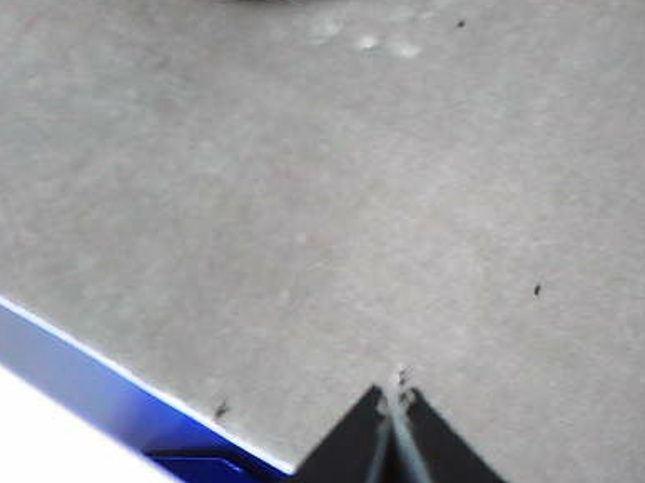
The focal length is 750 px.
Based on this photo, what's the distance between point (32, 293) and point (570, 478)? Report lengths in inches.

About 11.1 in.

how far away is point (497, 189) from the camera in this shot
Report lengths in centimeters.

About 37.9 cm.

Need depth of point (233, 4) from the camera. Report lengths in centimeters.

About 45.9 cm.

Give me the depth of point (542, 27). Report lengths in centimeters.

About 41.2 cm.

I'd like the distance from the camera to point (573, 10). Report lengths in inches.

About 16.2 in.

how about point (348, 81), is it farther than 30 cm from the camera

Yes.

